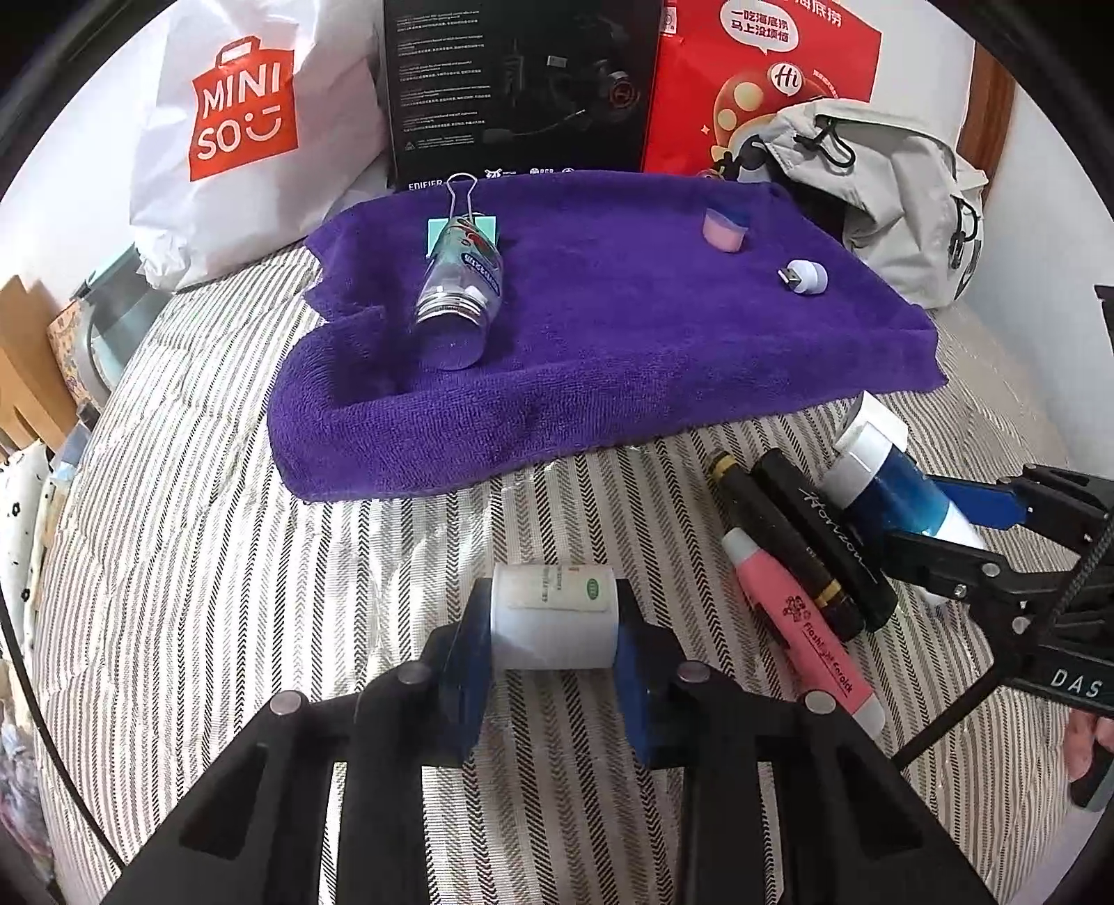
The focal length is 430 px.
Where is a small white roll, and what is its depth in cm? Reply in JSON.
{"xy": [555, 617], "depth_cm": 9.7}
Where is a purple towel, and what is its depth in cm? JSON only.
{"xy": [628, 331], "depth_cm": 19.0}
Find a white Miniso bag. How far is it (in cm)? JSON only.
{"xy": [261, 174], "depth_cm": 18.2}
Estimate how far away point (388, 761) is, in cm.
5.2
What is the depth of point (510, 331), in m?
0.186
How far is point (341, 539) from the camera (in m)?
0.135
